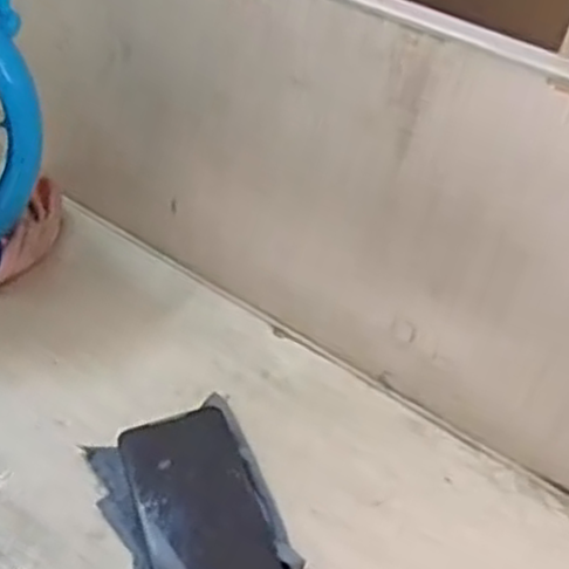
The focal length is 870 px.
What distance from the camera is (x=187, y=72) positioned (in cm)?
66.2

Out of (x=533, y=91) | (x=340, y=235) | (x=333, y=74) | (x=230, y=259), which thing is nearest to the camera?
(x=533, y=91)

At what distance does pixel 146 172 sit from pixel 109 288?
101mm

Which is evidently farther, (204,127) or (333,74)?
(204,127)

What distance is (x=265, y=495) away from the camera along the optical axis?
1.885 feet

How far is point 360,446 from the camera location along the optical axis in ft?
2.058

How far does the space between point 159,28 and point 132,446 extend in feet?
0.982

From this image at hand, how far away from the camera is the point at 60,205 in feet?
2.517

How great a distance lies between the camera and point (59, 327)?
67.9 cm

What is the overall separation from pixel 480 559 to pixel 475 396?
116mm

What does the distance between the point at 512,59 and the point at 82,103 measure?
1.218 ft

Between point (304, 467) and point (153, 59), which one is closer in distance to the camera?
point (304, 467)

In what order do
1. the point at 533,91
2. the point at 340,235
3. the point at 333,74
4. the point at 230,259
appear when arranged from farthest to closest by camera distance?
the point at 230,259 → the point at 340,235 → the point at 333,74 → the point at 533,91

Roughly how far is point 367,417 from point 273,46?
0.877 feet

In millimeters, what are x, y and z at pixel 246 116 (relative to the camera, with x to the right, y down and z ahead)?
(-30, -121, 659)

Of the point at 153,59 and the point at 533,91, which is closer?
the point at 533,91

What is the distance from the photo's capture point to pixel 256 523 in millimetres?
546

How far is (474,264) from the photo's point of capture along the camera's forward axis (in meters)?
0.578

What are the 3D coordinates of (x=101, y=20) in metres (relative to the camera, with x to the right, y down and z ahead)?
(-0.141, -0.199, 0.685)

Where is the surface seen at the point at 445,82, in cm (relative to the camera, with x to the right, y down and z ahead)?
(8.9, -11.2, 52.7)

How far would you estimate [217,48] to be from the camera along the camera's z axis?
0.639m

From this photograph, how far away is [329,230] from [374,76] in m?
0.130

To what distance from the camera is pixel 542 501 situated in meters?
0.614
